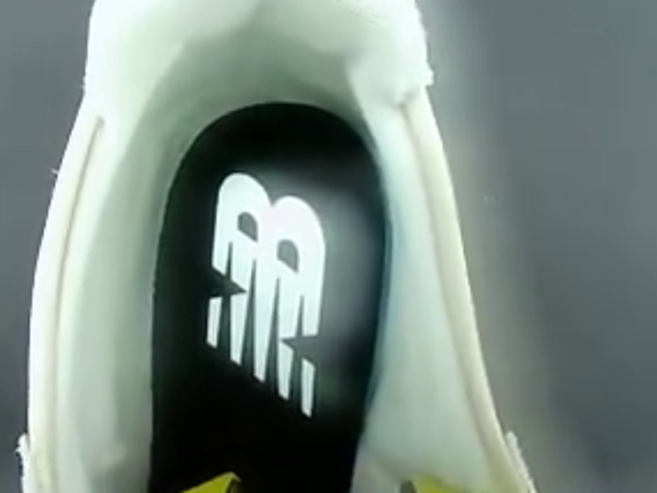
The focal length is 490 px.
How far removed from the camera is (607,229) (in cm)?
19.0

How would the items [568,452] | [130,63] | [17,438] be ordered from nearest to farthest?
1. [130,63]
2. [17,438]
3. [568,452]

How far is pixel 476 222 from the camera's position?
0.587 feet

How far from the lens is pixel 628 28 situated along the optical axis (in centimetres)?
20.2

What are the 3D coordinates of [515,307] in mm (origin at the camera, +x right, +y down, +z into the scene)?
(73, 23, 180)

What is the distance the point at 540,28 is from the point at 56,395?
0.740 feet

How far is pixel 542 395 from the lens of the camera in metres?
0.180

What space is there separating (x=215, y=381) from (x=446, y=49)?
5.95 inches

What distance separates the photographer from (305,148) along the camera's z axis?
12.4cm

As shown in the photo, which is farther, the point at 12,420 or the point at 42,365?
the point at 12,420

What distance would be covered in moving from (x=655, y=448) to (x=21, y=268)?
0.295m

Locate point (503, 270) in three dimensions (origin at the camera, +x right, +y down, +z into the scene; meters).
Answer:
(0.067, 0.008, 0.180)

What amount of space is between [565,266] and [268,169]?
0.131 m

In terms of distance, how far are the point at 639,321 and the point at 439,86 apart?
0.455 ft

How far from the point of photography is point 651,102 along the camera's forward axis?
0.200 metres

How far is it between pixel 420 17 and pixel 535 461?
0.191m

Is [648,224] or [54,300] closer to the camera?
[54,300]

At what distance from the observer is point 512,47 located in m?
0.188

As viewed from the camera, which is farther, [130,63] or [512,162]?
[512,162]

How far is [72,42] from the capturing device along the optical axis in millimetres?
159

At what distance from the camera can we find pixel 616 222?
19.1cm

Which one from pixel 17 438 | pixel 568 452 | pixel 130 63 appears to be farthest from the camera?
pixel 568 452

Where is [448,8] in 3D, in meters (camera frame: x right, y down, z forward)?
(0.050, -0.102, 0.184)
